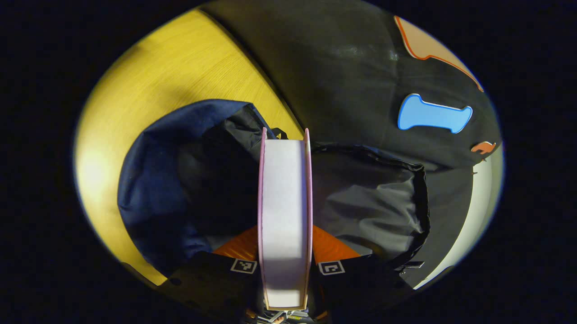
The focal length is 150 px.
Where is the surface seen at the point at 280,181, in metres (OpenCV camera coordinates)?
(-0.005, 0.013, 0.105)

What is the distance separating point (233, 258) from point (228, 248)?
0.061ft

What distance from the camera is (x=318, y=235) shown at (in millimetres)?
108

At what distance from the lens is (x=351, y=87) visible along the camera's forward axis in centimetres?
24.9

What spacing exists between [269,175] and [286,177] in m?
0.013

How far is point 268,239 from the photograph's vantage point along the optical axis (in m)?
0.087

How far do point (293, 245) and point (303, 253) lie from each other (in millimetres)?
10

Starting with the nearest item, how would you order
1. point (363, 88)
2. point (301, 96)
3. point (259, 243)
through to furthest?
point (259, 243) → point (363, 88) → point (301, 96)

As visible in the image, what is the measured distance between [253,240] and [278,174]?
6.3cm

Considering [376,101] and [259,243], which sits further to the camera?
[376,101]

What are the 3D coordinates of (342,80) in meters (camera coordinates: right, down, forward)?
(0.118, -0.203, 0.240)

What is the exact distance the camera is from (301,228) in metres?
0.092

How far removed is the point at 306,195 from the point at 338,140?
0.435m

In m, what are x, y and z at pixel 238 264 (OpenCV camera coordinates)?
(-0.028, 0.064, 0.059)

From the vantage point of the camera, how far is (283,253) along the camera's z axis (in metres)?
0.083

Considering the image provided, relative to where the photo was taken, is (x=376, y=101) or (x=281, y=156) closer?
(x=281, y=156)

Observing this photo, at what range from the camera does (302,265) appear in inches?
3.13

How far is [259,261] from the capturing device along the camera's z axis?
7.4cm

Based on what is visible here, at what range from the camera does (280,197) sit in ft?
0.327

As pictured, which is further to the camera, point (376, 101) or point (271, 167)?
point (376, 101)

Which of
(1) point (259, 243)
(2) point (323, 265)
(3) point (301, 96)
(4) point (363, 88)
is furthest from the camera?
(3) point (301, 96)

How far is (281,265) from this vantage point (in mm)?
79

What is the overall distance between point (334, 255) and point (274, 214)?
0.178ft
